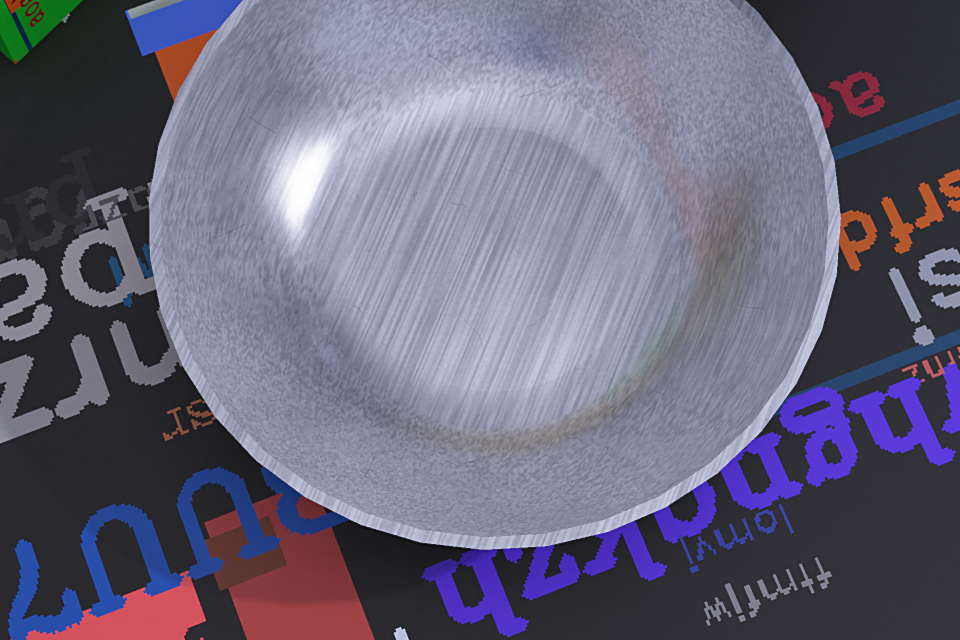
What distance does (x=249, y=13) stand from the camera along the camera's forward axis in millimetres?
563

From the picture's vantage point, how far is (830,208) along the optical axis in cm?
54.5

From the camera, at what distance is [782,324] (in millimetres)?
547

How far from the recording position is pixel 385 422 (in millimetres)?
563

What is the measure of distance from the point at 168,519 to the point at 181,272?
6.6 centimetres

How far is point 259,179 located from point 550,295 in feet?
0.269

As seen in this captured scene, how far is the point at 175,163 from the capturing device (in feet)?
1.814

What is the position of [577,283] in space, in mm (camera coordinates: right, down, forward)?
(26, -10, 579)

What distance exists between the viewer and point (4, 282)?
1.917 feet

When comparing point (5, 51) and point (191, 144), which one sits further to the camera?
point (5, 51)

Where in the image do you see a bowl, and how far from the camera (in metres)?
(494, 253), 0.581 metres

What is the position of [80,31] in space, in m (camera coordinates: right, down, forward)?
(-0.110, -0.079, 0.606)

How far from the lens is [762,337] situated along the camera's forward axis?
551 mm

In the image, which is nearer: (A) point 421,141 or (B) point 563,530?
(B) point 563,530

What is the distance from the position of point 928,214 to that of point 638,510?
12.8 centimetres

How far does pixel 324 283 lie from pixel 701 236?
10.0 centimetres

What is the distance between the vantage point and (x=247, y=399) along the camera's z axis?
54.3cm

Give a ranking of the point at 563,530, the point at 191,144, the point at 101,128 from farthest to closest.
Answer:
the point at 101,128 → the point at 191,144 → the point at 563,530
